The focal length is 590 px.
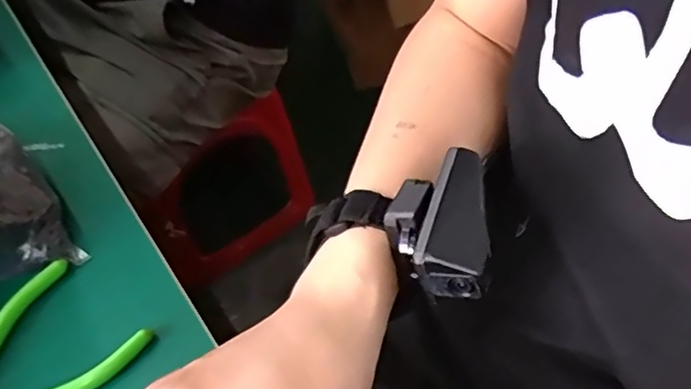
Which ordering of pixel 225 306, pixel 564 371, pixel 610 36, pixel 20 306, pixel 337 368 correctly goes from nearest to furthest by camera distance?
pixel 337 368 → pixel 610 36 → pixel 564 371 → pixel 20 306 → pixel 225 306

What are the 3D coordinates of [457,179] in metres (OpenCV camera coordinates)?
(0.050, -0.006, 0.261)

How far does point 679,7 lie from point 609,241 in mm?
108

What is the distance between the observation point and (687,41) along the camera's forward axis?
0.733 feet

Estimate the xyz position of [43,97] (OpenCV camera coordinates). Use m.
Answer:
(-0.224, -0.070, 0.456)

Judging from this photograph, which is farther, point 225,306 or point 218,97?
point 218,97

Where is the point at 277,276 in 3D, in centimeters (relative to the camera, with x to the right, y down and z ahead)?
(-5.3, 6.6, 46.2)

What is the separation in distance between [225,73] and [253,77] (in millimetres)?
57

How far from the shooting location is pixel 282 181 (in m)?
1.078

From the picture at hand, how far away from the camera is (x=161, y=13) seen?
2.196 ft

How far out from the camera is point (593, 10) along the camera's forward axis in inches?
9.75

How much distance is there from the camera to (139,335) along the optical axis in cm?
30.1

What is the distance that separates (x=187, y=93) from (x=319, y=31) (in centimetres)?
66.2

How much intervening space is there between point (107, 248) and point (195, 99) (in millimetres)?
395

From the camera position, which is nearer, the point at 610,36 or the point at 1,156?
the point at 610,36

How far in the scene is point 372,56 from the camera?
4.722 ft

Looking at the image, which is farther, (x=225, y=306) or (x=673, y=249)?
(x=225, y=306)

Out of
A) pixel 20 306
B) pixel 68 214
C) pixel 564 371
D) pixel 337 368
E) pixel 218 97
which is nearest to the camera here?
pixel 337 368

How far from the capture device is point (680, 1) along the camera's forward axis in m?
0.215

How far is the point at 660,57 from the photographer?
0.235m

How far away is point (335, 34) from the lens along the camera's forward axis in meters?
1.359

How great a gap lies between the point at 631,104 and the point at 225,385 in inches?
8.23

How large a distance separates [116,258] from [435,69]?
0.214 meters
